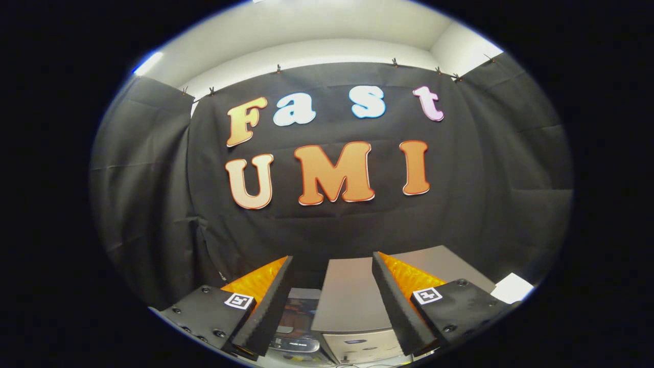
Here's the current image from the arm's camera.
Query: Is the point at column 327, row 107 more distant from the camera than 100cm? Reply YES or NO.
Result: NO
Query: Need depth of the point at column 320, row 174 from the camera.
Result: From the viewpoint of this photo, the point at column 320, row 174 is 81.0cm away.
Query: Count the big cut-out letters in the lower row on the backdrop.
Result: There are three letters in the lower row.
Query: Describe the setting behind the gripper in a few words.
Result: Indoor area enclosed by black curtains
Query: Can you tell how far the point at column 426, row 212 is from the camera?
Result: The camera depth at the point at column 426, row 212 is 78.7cm.
Query: depth of the black cloth wall @ column 332, row 225
Result: The distance between the lens and the black cloth wall @ column 332, row 225 is 82.1cm.
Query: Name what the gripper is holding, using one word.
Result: Nothing
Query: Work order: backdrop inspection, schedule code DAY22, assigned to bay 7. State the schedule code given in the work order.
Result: The schedule code is DAY22.
